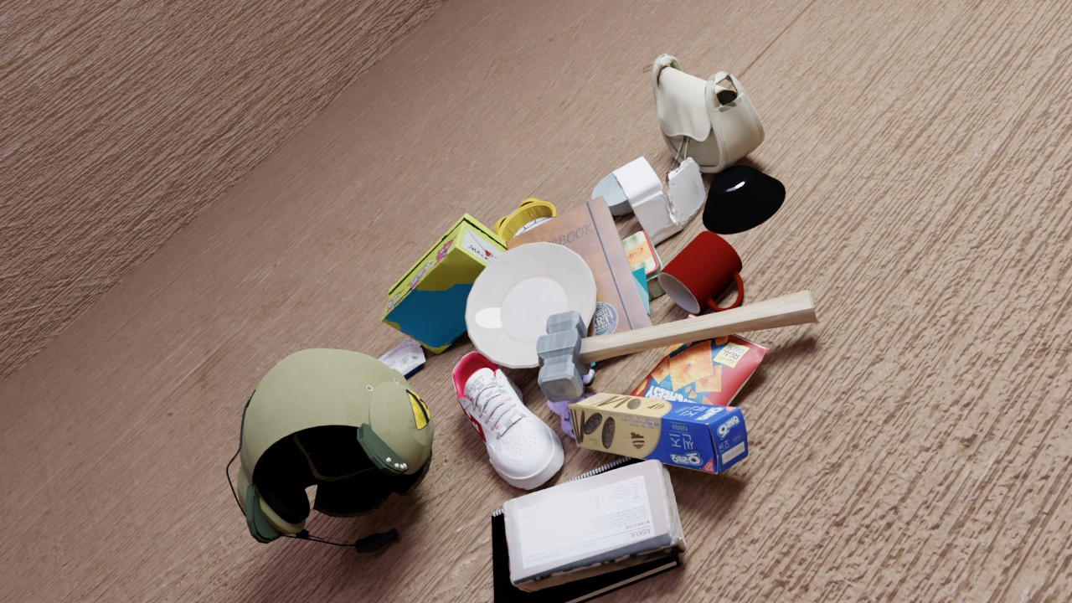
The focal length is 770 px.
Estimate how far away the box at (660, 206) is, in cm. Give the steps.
Endpoints: (638, 157), (678, 232)
True size ~ 12.7 cm
Size in pixels = sqrt((678 - 638)**2 + (232 - 157)**2) = 85 px
Distance from the camera = focal length * true size / size in pixels = 770 * 12.7 / 85 = 115.0 cm
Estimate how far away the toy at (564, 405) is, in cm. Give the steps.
Endpoints: (547, 406), (595, 371)
True size ~ 7.5 cm
Size in pixels = sqrt((595 - 547)**2 + (406 - 371)**2) = 59 px
Distance from the camera = focal length * true size / size in pixels = 770 * 7.5 / 59 = 97.9 cm
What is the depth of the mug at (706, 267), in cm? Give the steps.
Endpoints: (683, 248), (740, 305)
True size ~ 10.4 cm
Size in pixels = sqrt((740 - 683)**2 + (305 - 248)**2) = 81 px
Distance from the camera = focal length * true size / size in pixels = 770 * 10.4 / 81 = 98.9 cm
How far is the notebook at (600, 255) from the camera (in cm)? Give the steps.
Endpoints: (561, 213), (618, 333)
True size ~ 18.4 cm
Size in pixels = sqrt((618 - 561)**2 + (333 - 213)**2) = 133 px
Distance from the camera = focal length * true size / size in pixels = 770 * 18.4 / 133 = 106.5 cm
